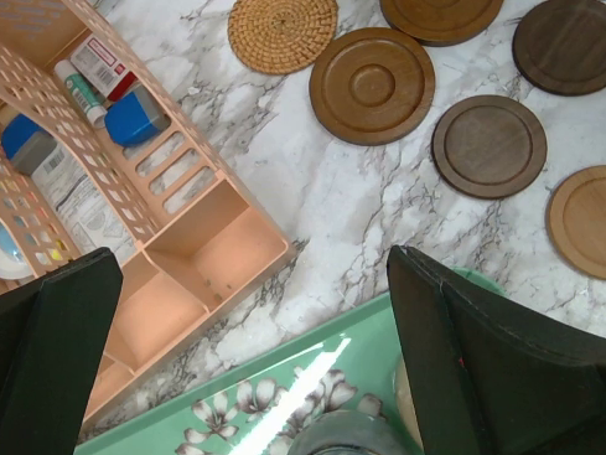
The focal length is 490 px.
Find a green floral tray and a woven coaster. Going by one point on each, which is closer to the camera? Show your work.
Green floral tray: at (223, 435), depth ≈ 39.9 cm
Woven coaster: at (284, 17), depth ≈ 46.5 cm
Comparison: 39.9 < 46.5
Answer: green floral tray
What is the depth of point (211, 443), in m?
0.400
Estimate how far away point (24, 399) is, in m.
0.093
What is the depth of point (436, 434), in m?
0.108
